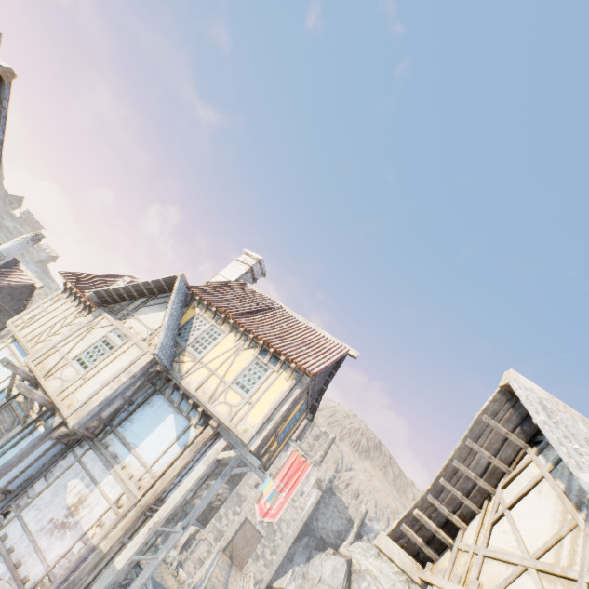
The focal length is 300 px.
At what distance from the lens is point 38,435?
926 centimetres

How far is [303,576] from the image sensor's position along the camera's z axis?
34471 millimetres

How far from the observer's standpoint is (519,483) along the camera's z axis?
4.57m

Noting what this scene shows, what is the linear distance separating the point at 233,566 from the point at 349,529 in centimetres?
1534

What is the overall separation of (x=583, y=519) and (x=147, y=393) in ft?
38.1

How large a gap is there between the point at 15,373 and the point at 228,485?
3709 cm

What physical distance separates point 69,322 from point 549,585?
55.2 ft

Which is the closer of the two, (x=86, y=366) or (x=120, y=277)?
(x=86, y=366)

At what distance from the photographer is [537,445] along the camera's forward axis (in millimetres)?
4755

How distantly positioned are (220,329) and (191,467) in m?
5.00

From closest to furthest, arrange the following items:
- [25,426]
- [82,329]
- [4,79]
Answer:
[4,79]
[25,426]
[82,329]

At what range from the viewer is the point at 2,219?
2791 inches

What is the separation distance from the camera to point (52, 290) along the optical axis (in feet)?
236

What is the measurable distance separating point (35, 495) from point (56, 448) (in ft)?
4.17

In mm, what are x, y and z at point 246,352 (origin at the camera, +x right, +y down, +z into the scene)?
(-1856, 2216, 11357)

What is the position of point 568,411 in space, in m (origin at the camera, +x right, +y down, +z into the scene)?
(4.33, 1.86, 4.69)

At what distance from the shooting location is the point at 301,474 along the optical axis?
39.5 m

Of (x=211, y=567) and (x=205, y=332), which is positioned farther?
(x=211, y=567)

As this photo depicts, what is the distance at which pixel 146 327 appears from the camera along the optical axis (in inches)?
468

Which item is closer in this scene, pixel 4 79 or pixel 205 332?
pixel 4 79

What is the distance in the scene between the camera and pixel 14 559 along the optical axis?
8080mm

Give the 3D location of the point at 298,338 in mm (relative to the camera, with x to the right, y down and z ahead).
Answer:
(147, 1927, 12982)

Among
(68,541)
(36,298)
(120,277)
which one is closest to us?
(68,541)
